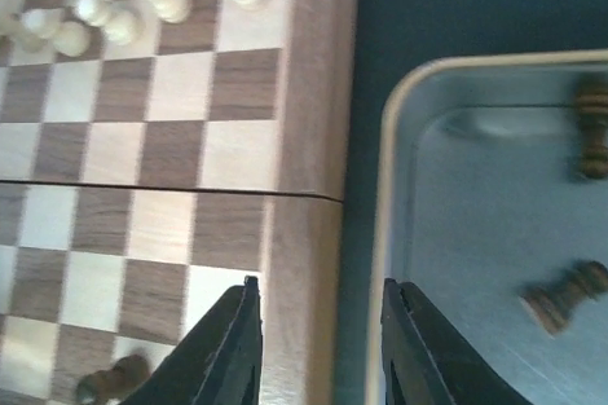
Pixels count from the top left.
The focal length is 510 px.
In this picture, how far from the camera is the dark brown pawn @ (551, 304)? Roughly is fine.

155mm

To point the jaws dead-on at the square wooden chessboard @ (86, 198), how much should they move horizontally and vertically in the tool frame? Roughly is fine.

Left: 101mm; down: 49mm

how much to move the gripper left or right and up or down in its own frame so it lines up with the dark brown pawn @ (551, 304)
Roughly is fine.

Right: 72mm; down: 44mm

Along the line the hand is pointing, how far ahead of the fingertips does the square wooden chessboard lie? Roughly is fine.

112mm

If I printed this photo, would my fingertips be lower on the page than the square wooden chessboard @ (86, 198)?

Yes

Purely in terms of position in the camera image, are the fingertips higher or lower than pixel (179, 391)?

Higher

